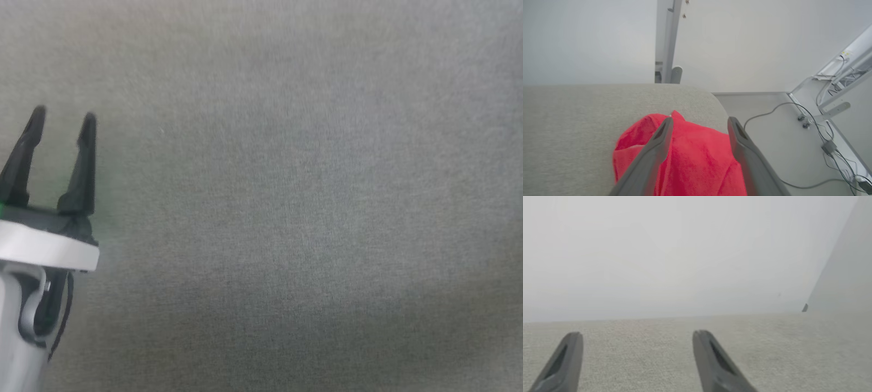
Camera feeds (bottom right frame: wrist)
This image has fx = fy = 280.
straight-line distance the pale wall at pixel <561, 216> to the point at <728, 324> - 28.0cm.
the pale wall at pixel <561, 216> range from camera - 37.0cm.
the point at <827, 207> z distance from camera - 65.4cm.
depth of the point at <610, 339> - 28.4cm.
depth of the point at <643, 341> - 29.6cm.
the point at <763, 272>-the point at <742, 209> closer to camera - The point at <742, 209>.
